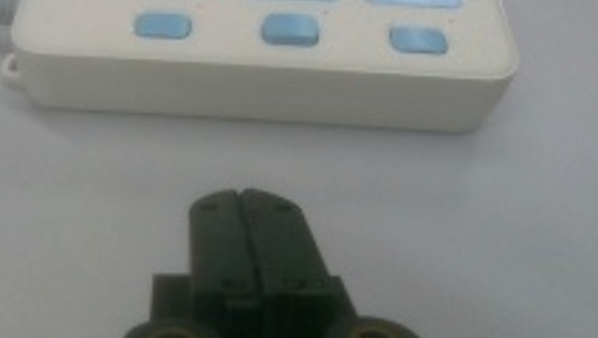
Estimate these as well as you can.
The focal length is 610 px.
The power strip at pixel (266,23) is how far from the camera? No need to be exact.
8 inches
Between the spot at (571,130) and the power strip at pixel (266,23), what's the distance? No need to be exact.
5 inches
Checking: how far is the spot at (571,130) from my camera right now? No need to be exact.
10 inches
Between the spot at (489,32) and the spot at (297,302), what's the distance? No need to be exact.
6 inches
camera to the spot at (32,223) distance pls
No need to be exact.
7 inches
